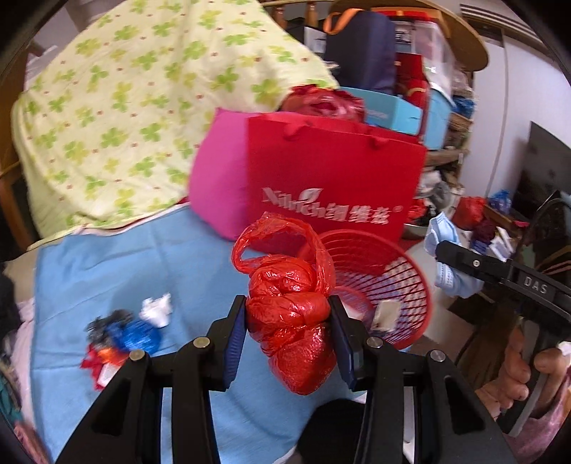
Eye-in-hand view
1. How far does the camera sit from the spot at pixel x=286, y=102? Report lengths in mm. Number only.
531
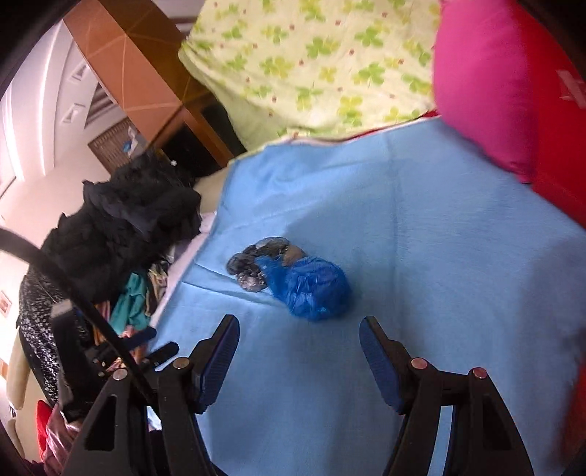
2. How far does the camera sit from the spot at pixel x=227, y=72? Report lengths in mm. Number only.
688
